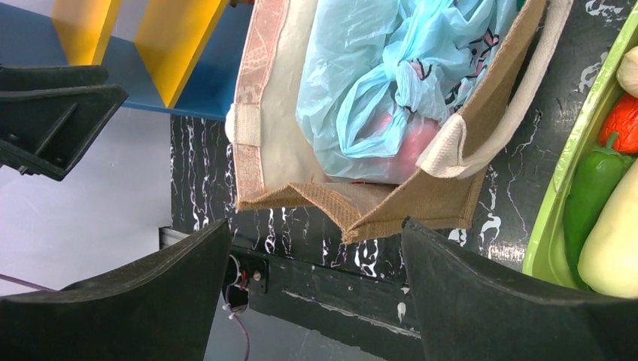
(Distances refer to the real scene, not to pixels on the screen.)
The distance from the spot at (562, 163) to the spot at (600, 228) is 72 mm.
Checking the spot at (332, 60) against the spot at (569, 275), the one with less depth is the spot at (332, 60).
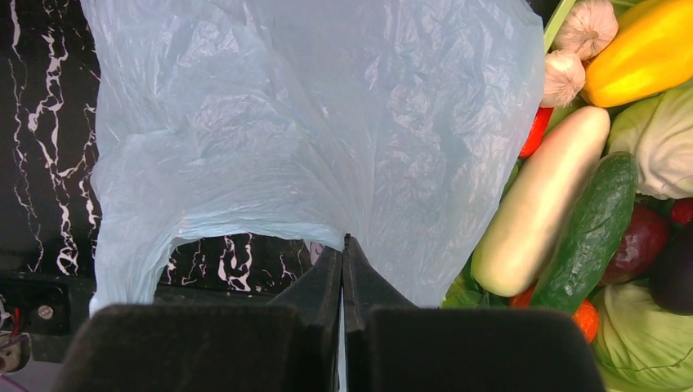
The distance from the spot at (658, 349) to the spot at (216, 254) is 441 mm.
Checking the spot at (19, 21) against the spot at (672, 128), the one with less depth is the spot at (672, 128).
